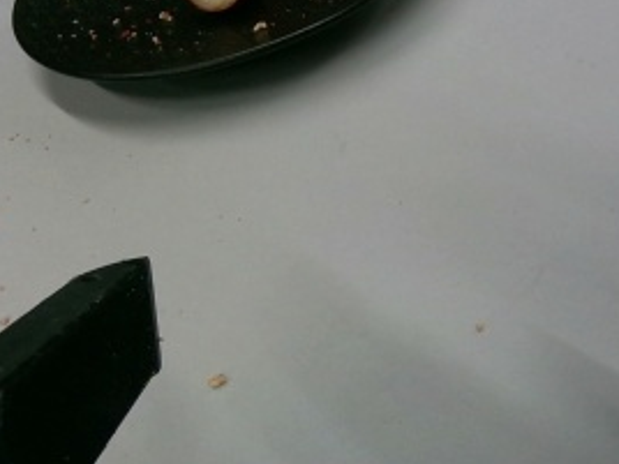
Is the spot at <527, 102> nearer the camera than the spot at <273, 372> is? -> No.
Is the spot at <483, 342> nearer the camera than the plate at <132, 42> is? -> Yes.
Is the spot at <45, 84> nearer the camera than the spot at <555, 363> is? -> No.
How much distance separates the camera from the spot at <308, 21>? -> About 0.182 metres.
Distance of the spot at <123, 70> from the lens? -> About 0.191 metres.
